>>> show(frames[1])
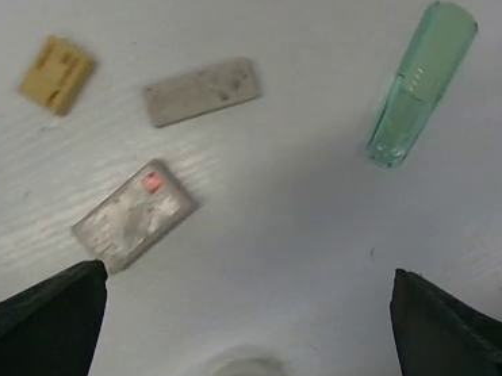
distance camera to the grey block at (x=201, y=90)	26 centimetres.
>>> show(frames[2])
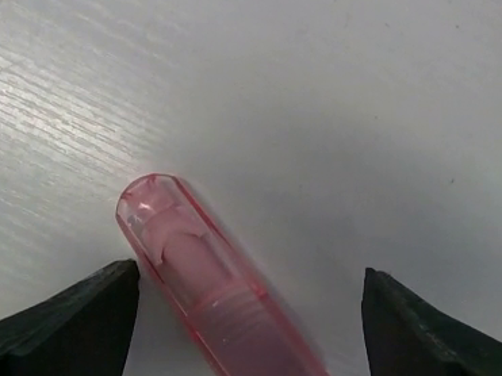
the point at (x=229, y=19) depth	15 centimetres.
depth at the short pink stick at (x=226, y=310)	14 centimetres.
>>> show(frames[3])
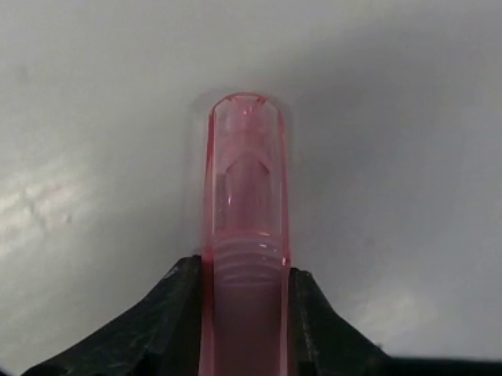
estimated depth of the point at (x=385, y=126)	16 centimetres.
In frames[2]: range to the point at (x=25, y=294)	15 centimetres.
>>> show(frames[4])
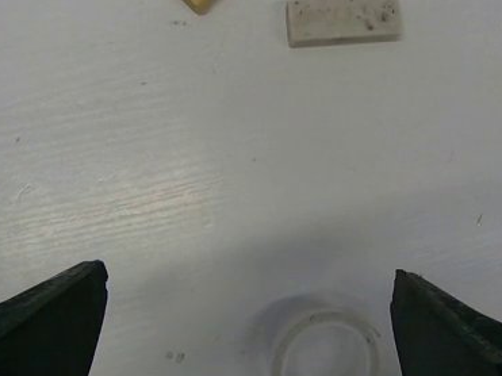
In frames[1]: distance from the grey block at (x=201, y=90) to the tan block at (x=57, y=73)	7 centimetres.
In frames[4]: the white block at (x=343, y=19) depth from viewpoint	26 centimetres.
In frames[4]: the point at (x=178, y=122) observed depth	26 centimetres.
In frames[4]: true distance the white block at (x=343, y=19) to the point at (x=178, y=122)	9 centimetres.
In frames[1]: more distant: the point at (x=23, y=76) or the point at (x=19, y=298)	The point at (x=23, y=76).
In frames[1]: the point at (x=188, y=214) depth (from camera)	27 centimetres.
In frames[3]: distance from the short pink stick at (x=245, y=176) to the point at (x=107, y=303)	5 centimetres.
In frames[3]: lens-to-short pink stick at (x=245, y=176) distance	14 centimetres.
